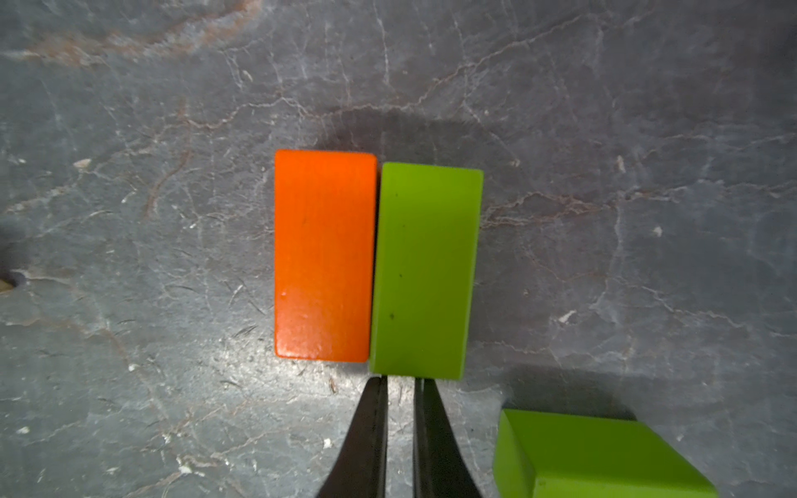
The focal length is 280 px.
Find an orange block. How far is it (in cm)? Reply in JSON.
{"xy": [323, 254], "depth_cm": 8.5}
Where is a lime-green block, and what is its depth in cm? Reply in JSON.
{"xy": [424, 272], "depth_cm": 8.4}
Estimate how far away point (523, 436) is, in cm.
10.4
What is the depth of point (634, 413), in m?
0.122
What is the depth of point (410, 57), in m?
0.108
